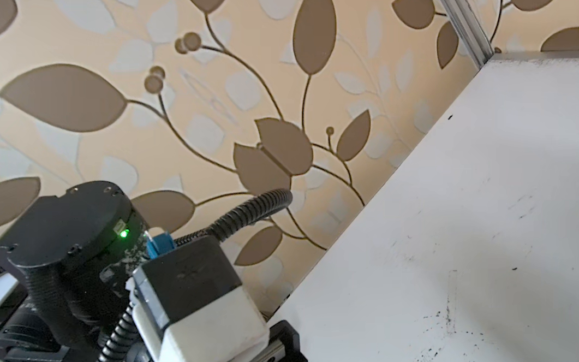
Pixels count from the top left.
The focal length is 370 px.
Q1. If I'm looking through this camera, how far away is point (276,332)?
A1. around 214 mm

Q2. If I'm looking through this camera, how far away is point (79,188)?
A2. around 247 mm

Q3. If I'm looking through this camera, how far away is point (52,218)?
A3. around 230 mm

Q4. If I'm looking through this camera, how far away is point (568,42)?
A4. around 565 mm

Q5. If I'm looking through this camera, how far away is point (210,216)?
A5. around 745 mm

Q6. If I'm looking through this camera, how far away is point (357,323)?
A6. around 541 mm

